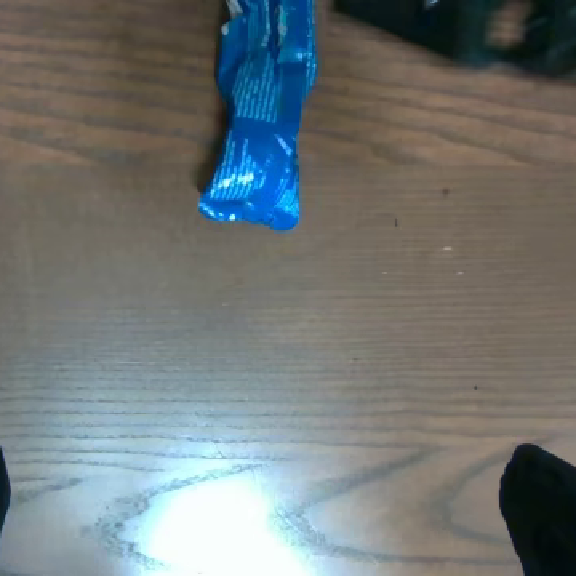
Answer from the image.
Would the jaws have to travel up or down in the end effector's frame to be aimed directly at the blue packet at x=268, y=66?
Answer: Up
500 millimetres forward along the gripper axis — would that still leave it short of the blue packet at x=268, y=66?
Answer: No
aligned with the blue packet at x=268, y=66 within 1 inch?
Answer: No
